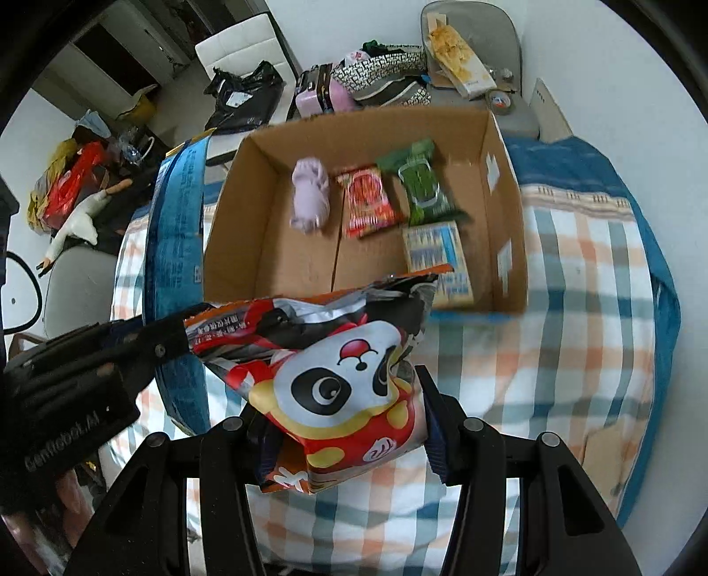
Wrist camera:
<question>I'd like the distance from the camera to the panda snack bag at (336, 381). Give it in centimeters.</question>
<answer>roughly 7 cm</answer>
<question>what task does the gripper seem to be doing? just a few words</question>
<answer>moving a snack bag, maybe boxing it</answer>
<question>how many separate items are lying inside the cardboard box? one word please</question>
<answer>four</answer>
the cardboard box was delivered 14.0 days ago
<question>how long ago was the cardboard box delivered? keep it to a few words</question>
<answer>14.0 days ago</answer>
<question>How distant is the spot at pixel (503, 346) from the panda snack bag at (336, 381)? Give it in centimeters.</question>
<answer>roughly 28 cm</answer>
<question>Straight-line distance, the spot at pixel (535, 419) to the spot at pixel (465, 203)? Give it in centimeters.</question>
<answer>roughly 30 cm</answer>
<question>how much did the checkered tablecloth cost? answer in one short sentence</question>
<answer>i can't tell its price from the photo.</answer>
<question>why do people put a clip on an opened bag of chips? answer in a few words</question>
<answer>to keep them from going stale</answer>
